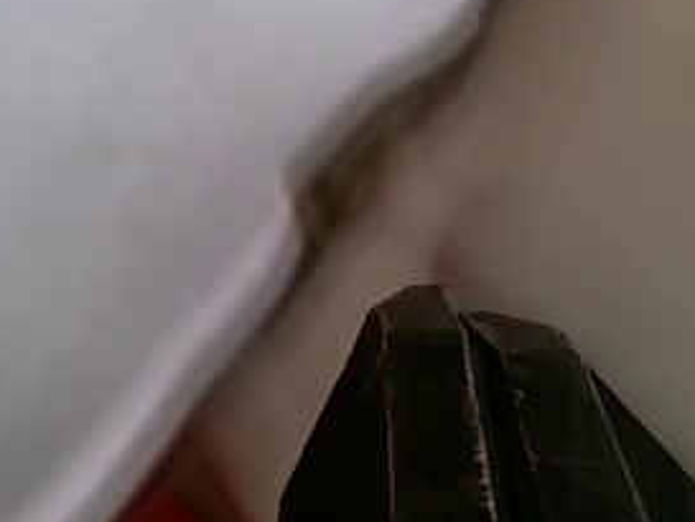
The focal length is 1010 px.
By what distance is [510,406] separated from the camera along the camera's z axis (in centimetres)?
7.4

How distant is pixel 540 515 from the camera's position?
0.213 feet

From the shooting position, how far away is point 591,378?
0.078m

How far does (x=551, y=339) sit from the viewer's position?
0.081m

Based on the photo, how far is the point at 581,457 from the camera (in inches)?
2.73

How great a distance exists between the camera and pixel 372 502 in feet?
0.217

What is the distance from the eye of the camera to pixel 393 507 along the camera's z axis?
65 mm

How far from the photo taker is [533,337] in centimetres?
8.1

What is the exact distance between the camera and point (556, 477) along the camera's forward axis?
6.8 centimetres
